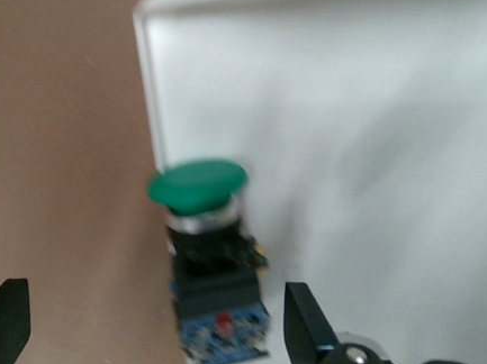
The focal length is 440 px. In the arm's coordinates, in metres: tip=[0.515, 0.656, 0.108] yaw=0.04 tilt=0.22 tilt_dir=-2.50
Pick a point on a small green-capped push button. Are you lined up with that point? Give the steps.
Small green-capped push button: pixel (198, 187)
Going straight down, the gripper lands at: (180, 244)
Offset right in the image: about 0.007 m
Offset up in the image: about 0.027 m
Image right, in the arm's axes = (cos(yaw), sin(yaw)) = (cos(0.04), sin(0.04)) = (0.999, 0.040)
Image up, in the arm's axes = (-sin(yaw), cos(yaw)) = (-0.040, 0.999)
Move = offset right * image right + offset up * image up = 0.007 * (0.999, 0.040) + 0.027 * (-0.040, 0.999) = (0.006, 0.027) m
New position = tip + move = (0.515, 0.656) + (0.006, 0.027) = (0.521, 0.683) m
Length of the move = sqrt(0.006^2 + 0.027^2) = 0.028 m
Lined up (within 0.02 m)? 0.028 >= 0.02, so no
